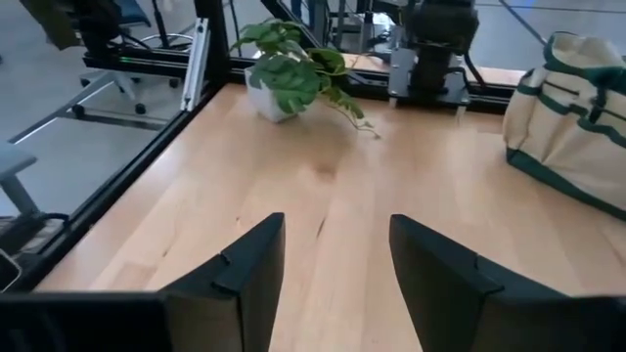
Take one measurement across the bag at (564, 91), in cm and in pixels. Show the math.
True span ≈ 17.8 cm
Endpoints: (564, 32), (564, 192)
Span in the image = 192 - 32 = 160 px
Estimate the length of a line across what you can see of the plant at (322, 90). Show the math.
True span ≈ 21.9 cm
Endpoints: (241, 32), (371, 125)
Span in the image = sqrt((371 - 241)^2 + (125 - 32)^2) = 160 px
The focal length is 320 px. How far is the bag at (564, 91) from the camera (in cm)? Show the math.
Distance = focal length * true span / span in the image = 320 * 17.8 / 160 = 35.6 cm
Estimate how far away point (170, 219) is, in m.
0.33
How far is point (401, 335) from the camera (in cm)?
24.4
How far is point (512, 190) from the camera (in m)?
0.37
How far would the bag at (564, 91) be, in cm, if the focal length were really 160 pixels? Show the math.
Distance = focal length * true span / span in the image = 160 * 17.8 / 160 = 17.8 cm
